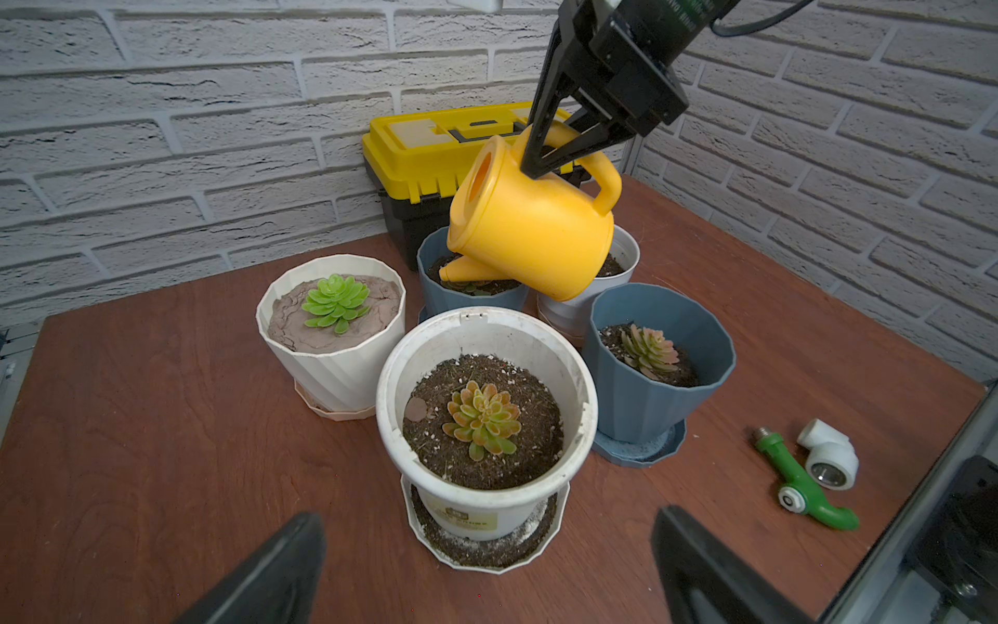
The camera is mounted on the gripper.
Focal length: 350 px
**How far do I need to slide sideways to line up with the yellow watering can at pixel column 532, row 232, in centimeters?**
right 3.3

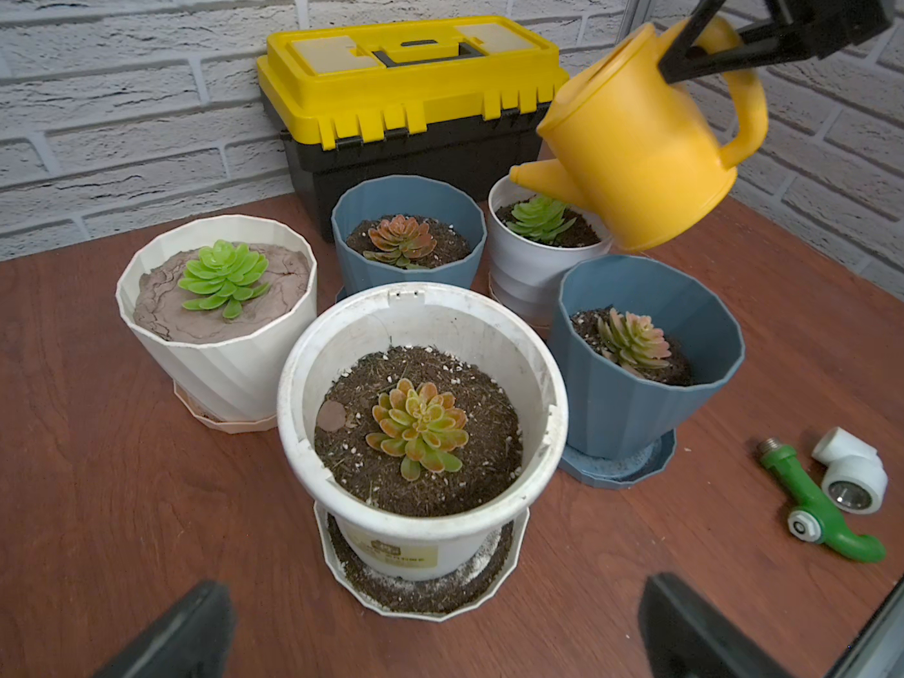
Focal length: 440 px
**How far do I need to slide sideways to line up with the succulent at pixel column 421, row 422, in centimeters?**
left 1.1

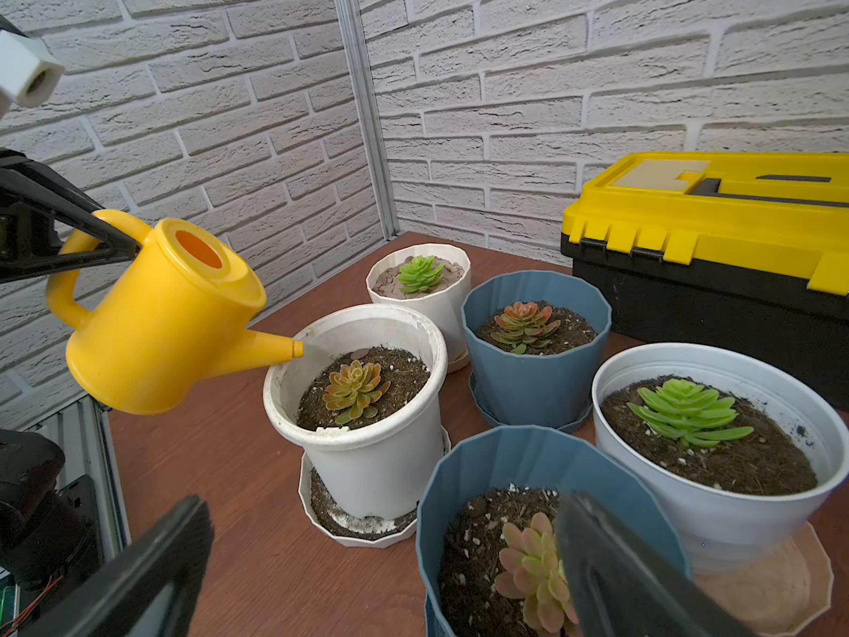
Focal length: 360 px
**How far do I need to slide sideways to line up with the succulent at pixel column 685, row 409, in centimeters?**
right 20.7

